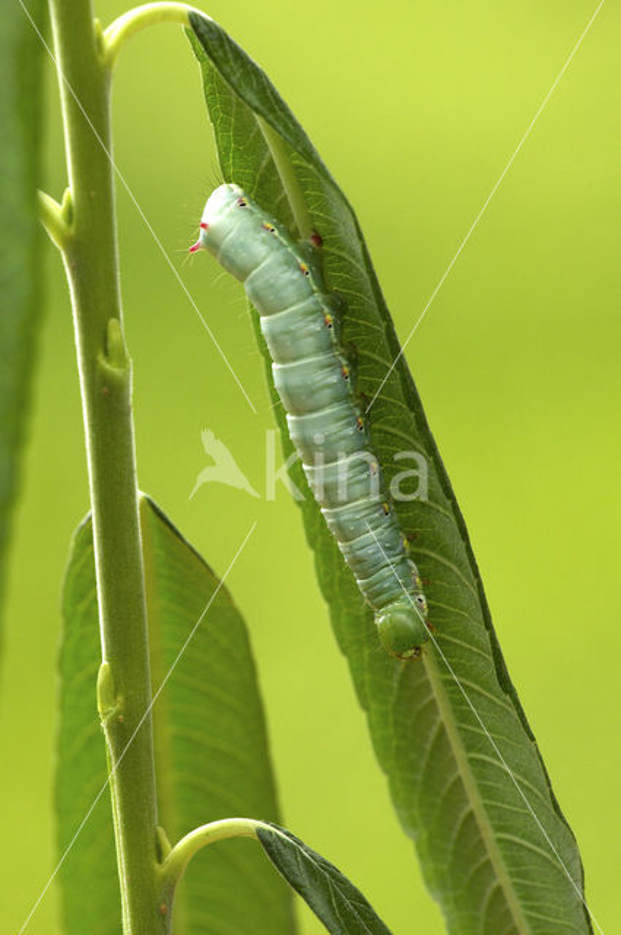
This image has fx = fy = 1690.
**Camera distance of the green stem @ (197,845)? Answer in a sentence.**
The camera's distance to the green stem @ (197,845) comes out to 5 inches.

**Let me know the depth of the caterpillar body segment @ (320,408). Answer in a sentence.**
Looking through the camera, the caterpillar body segment @ (320,408) is about 6 inches away.

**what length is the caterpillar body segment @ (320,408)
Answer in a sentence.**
From one end to the other, the caterpillar body segment @ (320,408) is roughly 2 inches.

